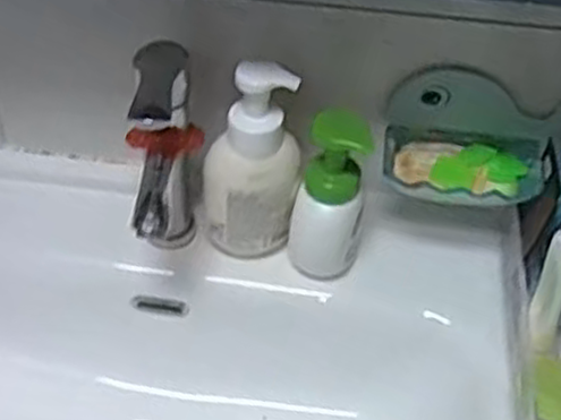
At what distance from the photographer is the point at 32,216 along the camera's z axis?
822mm

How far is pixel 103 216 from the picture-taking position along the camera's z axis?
840mm

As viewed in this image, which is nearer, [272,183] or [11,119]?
[272,183]

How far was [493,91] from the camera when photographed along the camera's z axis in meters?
0.745

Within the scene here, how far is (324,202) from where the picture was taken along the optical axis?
73.6cm

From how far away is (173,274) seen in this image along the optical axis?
83.5cm

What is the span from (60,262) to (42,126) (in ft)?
0.468

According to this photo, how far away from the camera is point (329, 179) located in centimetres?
72.7

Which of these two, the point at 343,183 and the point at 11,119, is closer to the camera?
the point at 343,183

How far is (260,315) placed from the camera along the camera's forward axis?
826 millimetres

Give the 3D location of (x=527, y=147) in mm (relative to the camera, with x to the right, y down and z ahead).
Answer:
(213, -54, 759)

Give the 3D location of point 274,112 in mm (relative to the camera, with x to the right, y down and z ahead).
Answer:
(-6, -82, 707)

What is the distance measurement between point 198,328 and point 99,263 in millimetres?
122

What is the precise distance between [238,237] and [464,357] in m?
0.220

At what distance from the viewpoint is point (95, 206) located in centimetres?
83.8

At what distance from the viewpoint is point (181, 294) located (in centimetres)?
83.7

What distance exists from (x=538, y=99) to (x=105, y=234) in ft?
1.397

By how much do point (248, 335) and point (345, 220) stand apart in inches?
6.68

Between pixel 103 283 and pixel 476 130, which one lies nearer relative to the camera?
pixel 476 130

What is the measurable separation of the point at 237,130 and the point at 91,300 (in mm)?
264

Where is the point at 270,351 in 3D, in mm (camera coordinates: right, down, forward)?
(-11, 140, 826)
